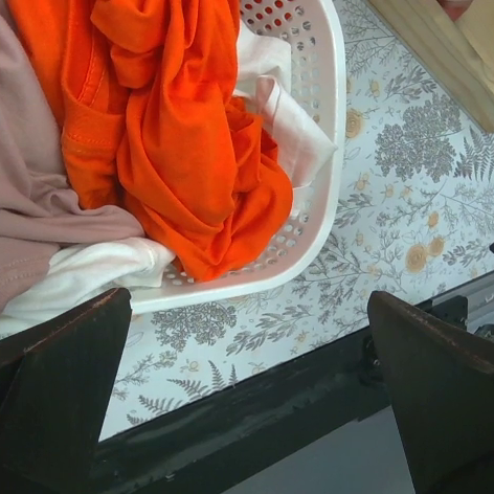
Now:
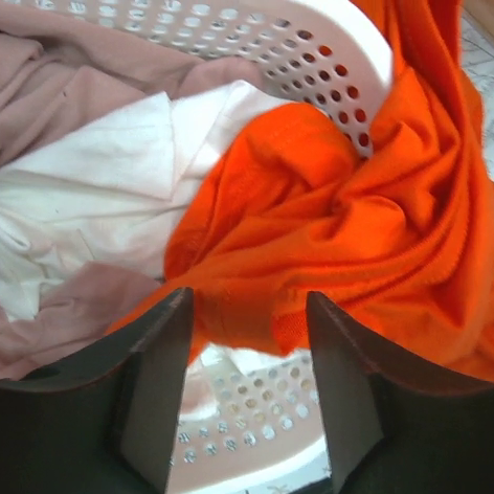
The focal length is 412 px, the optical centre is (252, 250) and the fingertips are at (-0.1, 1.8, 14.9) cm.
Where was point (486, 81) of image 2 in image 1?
[384, 51]
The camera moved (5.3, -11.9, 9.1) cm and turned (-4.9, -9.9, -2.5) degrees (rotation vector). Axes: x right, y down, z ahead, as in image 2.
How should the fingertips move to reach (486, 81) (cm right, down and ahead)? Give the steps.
Match in image 1: (384, 51)
Lens distortion: small
Corrected for the turn = (384, 51) rotated by (4.9, 9.9, 2.5) degrees = (488, -4)
Disparity in y = -4 - 81 = -85 px
Pixels from centre = -4 - 250 = -254 px
Depth = (focal length * move down - pixels from centre * move ahead) / disparity = (412 * (-11.9) - (-254) * 9.1) / (-85) = (-4902.8 - (-2311.4)) / (-85) = -2591.4 / (-85) = 30.5 cm
Right of the camera: about 17.6 cm
Down from the camera: about -12.7 cm
Offset = (right, down, depth) - fingertips = (17.6, -12.7, 30.5) - (-0.1, 1.8, 14.9) = (17.7, -14.5, 15.6) cm
Would closing now pinch that exact spot? no
